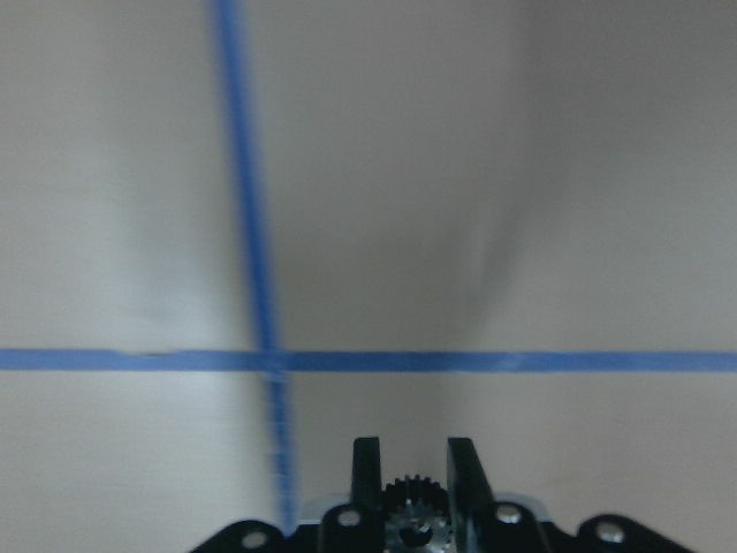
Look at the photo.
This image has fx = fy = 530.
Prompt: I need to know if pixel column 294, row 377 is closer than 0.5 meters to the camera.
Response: Yep.

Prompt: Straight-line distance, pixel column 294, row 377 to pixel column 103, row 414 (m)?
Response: About 0.098 meters.

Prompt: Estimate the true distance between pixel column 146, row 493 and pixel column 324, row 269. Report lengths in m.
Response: About 0.157 meters.

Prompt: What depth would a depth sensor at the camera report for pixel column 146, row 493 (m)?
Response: About 0.278 meters.

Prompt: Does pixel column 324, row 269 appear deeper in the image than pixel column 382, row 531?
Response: Yep.

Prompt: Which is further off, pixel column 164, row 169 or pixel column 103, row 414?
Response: Pixel column 103, row 414.

